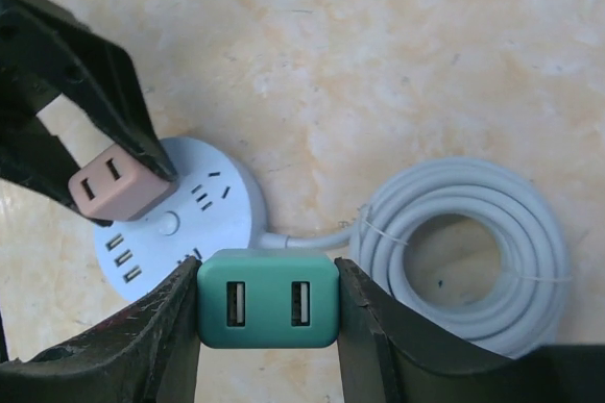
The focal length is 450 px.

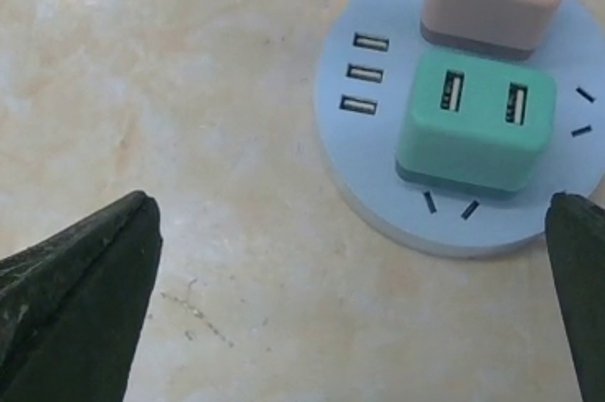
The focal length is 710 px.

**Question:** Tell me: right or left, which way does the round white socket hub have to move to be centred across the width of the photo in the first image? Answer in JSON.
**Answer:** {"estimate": "right"}

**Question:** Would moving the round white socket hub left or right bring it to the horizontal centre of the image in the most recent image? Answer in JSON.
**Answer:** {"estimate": "left"}

